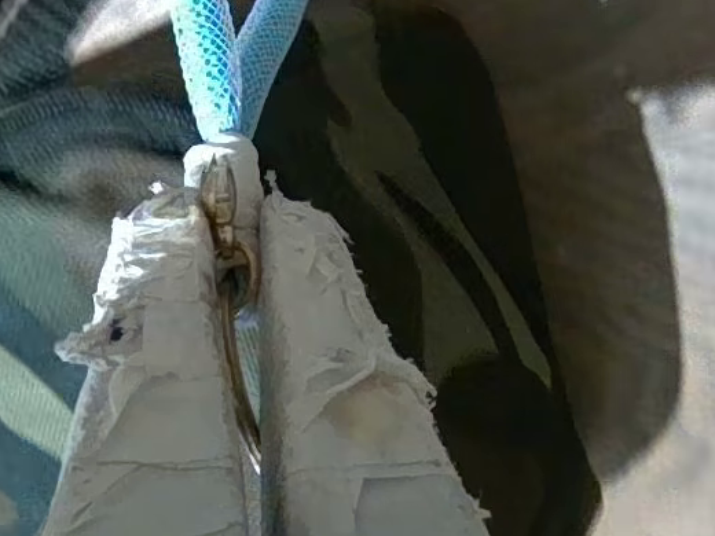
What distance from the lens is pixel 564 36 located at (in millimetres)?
307

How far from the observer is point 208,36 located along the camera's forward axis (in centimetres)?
12.7

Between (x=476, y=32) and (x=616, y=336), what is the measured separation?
0.122 m

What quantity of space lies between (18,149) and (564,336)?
239 millimetres

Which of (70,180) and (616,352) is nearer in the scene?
(70,180)

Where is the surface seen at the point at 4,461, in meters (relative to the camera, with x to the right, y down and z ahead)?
(-0.086, 0.048, 0.205)

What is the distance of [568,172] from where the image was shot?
1.075 feet

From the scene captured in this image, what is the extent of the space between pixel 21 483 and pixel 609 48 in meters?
0.224

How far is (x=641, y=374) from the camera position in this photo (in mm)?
354

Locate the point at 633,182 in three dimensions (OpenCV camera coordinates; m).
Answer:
(0.089, -0.029, 0.324)

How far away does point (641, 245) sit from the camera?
1.092 ft

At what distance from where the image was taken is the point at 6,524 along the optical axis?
0.216 m

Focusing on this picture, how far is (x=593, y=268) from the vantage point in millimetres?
342

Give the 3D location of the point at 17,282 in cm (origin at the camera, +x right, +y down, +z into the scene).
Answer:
(-7.1, 0.3, 17.7)

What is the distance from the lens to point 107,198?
16.6 centimetres

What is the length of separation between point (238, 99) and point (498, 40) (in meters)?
0.198

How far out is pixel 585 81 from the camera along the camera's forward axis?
0.312 metres

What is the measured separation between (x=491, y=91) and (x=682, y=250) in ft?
0.278

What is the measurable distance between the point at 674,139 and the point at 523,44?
2.23 inches
